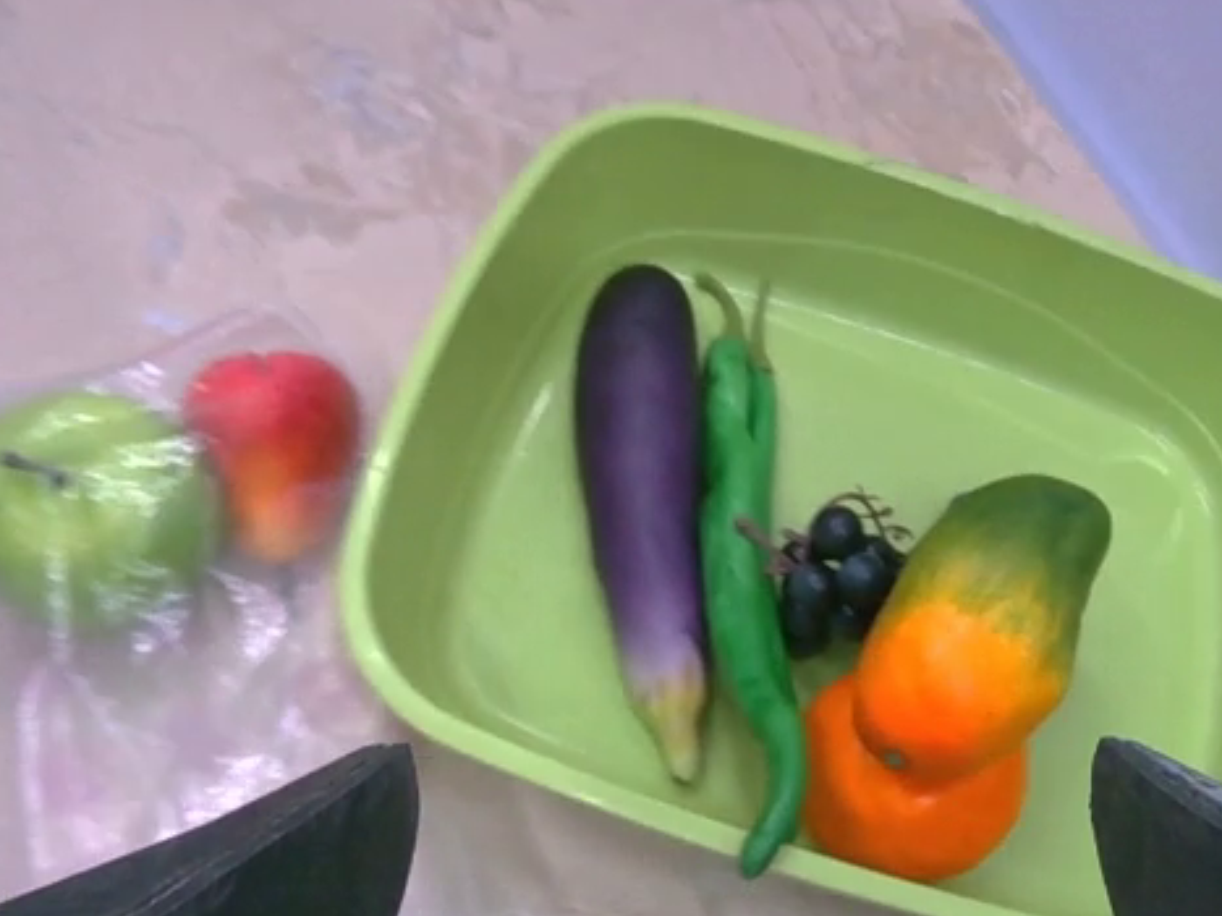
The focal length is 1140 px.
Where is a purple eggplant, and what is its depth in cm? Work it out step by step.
Location: (637, 401)
Edges: (634, 265), (646, 726)
Apparent size = sqrt((646 - 634)^2 + (726 - 265)^2) = 461 px
Real size ≈ 18.4 cm
Depth = focal length * real size / apparent size = 1140 * 18.4 / 461 = 45.5 cm
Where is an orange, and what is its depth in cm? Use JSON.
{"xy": [906, 825], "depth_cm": 36.8}
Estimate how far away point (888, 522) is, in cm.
47.9
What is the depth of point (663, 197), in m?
0.485
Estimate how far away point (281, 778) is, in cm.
39.1
